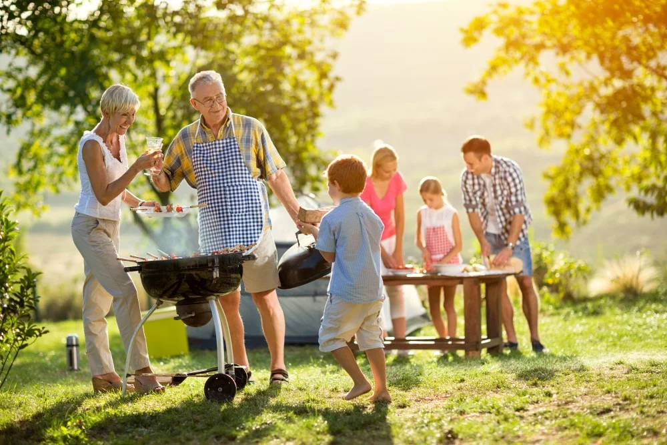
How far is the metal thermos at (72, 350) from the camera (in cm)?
780.9
